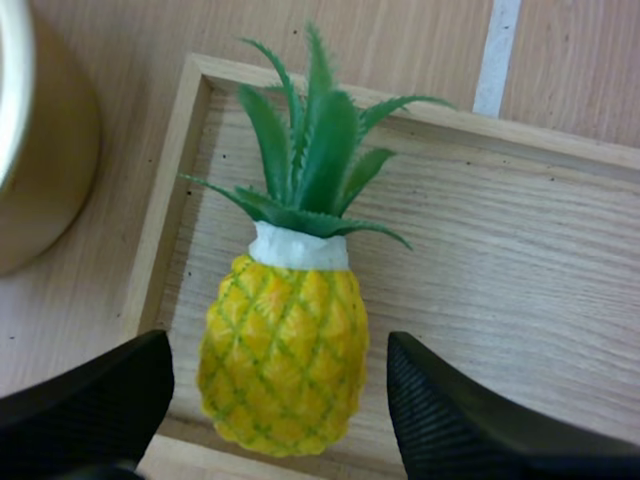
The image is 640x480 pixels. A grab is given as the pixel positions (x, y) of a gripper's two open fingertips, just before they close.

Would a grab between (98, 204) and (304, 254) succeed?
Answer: No

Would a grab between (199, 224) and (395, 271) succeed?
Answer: Yes

